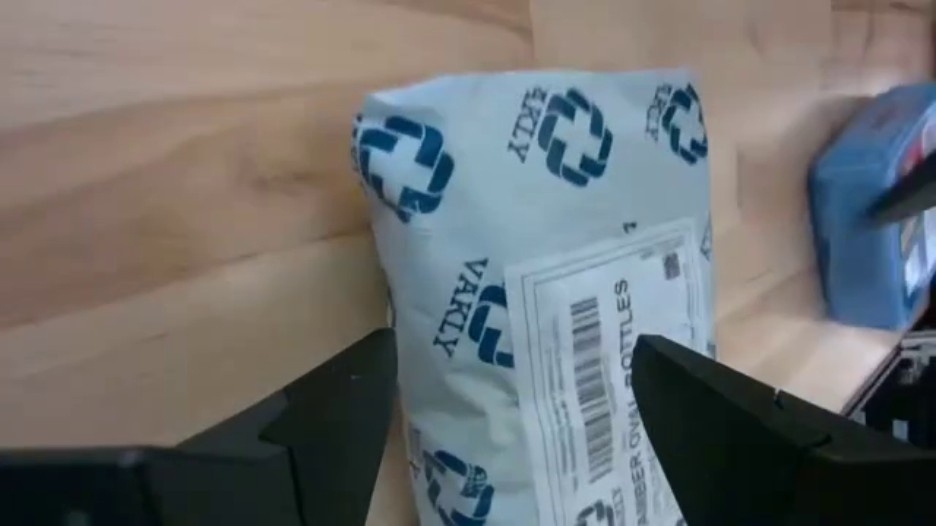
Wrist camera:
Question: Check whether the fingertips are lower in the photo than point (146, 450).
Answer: No

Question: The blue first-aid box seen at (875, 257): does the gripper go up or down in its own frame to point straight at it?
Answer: Down

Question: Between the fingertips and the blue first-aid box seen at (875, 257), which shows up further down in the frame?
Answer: The fingertips

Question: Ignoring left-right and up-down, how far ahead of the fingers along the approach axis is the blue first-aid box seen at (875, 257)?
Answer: 22.1 cm

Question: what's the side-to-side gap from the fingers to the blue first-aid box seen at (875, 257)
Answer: Right by 27.7 cm

